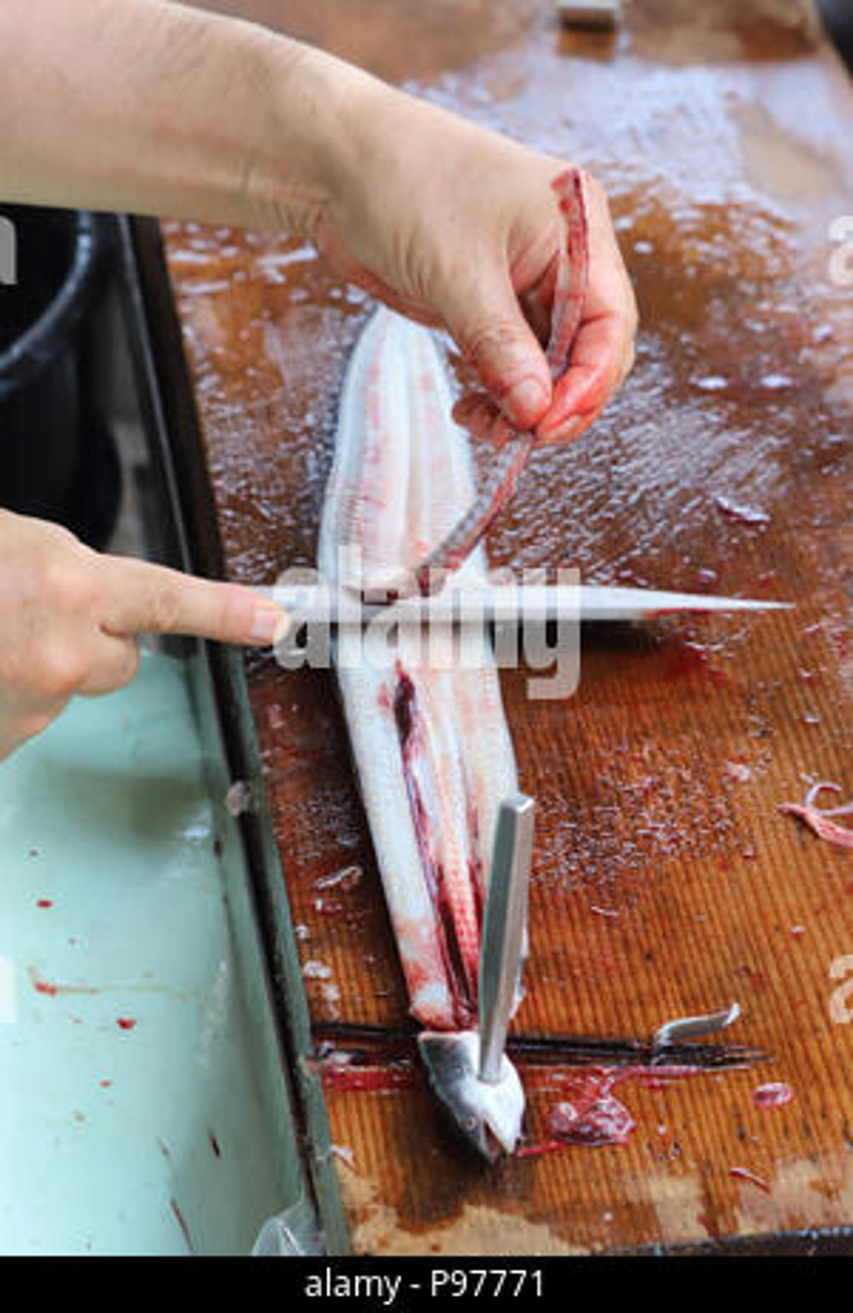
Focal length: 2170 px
**the metal pick tool near (504, 930) how wide
No need to be exact.**
Approximately 16 millimeters

**From where this photo was taken, how far away is the metal pick tool near (504, 930)? No need to be exact.**
Approximately 857 millimeters

